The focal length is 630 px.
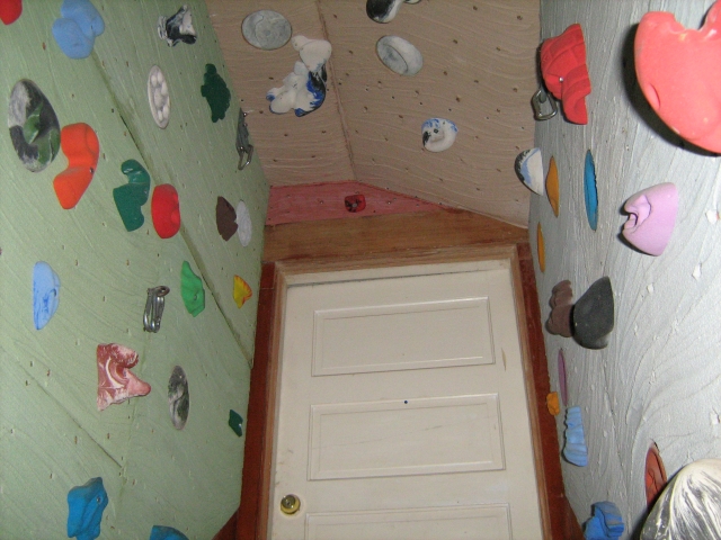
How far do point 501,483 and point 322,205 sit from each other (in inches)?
44.9

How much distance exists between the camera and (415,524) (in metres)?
1.77

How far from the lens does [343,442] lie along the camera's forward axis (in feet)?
6.29

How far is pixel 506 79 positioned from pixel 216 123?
856 millimetres

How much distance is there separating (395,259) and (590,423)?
0.95 metres

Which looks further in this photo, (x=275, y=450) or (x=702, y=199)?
(x=275, y=450)

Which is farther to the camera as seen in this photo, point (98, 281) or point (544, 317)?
point (544, 317)

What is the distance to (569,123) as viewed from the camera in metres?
1.36

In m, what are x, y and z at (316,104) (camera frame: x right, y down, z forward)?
(-0.14, -0.53, 2.04)

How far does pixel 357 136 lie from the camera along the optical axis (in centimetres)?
218

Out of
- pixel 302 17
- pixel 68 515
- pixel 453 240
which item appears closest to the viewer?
pixel 68 515

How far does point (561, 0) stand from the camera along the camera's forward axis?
1349mm

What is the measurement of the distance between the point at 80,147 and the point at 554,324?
1075 mm

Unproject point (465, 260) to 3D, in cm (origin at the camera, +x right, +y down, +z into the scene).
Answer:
(36, -3, 216)

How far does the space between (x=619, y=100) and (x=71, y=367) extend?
100 cm

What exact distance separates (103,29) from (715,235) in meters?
1.16

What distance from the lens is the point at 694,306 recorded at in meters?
0.73

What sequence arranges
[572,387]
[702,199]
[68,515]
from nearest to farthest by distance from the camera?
[702,199] < [68,515] < [572,387]

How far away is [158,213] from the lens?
144 centimetres

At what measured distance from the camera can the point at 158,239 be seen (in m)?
1.44

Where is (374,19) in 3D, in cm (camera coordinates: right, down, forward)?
(4, -67, 169)

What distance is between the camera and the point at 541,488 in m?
1.76
